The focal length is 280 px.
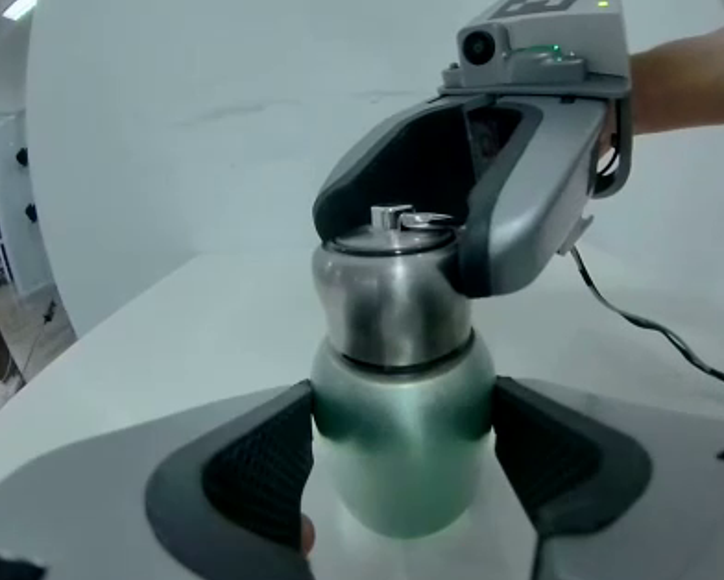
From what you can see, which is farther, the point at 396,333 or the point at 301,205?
the point at 301,205

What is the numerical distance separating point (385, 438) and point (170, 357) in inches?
10.93

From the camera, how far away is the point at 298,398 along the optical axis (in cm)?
10.4

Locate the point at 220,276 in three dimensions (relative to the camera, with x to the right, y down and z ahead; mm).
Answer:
(-242, -19, 461)

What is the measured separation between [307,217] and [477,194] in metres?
0.516

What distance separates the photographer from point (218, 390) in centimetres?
23.3

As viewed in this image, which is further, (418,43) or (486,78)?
(418,43)

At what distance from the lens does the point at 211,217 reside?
1.812ft

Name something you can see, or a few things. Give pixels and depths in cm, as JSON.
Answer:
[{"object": "green bottle", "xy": [401, 414], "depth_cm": 9.0}]

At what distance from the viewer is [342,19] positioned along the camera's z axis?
1.250 feet

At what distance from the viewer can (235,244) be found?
576 mm

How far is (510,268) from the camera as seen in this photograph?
6.0 cm

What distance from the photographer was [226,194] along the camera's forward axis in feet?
1.743

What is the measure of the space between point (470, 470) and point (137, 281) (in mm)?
810

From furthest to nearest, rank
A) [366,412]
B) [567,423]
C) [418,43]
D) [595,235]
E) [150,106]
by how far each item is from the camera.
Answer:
1. [595,235]
2. [150,106]
3. [418,43]
4. [366,412]
5. [567,423]

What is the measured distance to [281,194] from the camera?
0.529 m

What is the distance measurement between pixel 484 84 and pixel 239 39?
0.569 meters

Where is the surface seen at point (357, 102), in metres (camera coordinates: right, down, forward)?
(-0.016, -0.348, 0.451)
